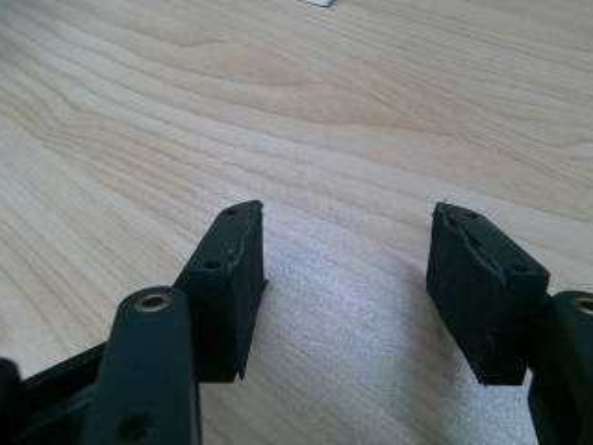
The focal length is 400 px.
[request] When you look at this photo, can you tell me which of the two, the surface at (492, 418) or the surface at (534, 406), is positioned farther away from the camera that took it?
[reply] the surface at (492, 418)
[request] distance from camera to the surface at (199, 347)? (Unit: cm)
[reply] approximately 7.3cm
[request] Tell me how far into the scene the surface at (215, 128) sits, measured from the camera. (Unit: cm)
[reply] approximately 14.5cm
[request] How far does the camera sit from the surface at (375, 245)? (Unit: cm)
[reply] approximately 11.5cm
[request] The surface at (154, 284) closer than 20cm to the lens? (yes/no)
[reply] yes
